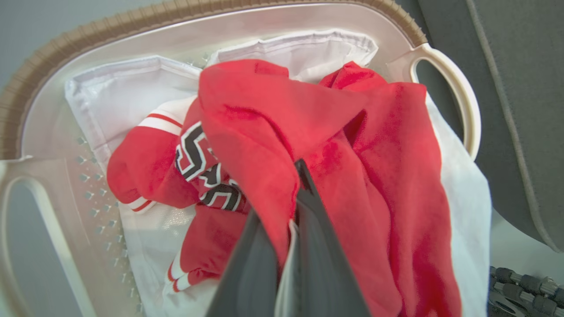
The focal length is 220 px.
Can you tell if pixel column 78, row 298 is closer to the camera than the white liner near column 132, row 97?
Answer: yes
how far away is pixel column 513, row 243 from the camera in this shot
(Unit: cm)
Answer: 41.6 cm
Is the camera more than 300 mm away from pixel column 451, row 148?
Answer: no
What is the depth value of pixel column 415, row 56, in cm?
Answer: 18.3 cm
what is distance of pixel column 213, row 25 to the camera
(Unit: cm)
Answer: 15.0 cm
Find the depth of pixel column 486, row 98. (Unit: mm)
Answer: 278 mm
